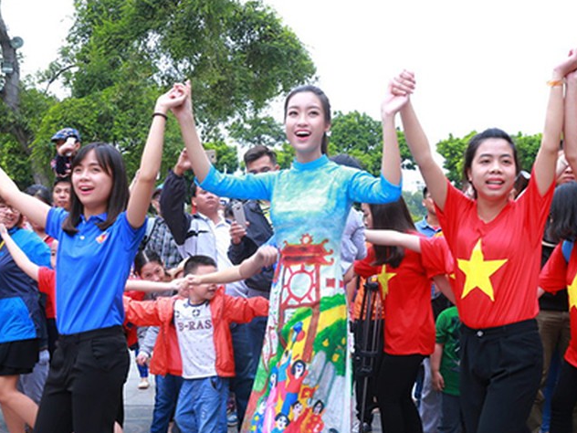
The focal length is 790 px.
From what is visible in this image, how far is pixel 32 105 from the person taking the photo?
23.5 m

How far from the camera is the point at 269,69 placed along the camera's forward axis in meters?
23.7

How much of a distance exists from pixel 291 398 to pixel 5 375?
2645 millimetres

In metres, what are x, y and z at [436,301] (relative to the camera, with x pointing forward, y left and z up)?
(5.73, -1.09, -0.63)

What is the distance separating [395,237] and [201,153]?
1.10m

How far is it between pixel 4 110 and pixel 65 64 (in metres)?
2.70

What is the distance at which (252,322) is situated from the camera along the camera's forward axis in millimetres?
5667

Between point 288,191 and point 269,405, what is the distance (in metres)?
0.93

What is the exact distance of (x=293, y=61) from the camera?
931 inches

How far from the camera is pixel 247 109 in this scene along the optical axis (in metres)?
24.2

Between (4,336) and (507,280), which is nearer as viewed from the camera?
(507,280)

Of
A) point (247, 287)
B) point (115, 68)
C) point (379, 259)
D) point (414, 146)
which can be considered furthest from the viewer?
point (115, 68)

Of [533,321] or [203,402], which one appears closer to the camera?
[533,321]

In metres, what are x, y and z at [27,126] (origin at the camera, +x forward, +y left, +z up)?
(23.03, 7.55, 2.59)

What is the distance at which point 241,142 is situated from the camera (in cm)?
5716

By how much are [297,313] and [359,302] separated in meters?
1.96

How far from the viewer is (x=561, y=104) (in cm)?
316

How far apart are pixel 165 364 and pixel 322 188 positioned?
257cm

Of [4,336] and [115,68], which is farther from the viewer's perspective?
[115,68]

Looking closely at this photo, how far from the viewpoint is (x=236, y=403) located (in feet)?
19.6

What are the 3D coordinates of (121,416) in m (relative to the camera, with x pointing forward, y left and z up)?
(5.77, 1.23, -1.48)

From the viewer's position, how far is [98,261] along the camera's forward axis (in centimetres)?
354

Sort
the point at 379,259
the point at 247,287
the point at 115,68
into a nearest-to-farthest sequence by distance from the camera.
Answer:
the point at 379,259 → the point at 247,287 → the point at 115,68
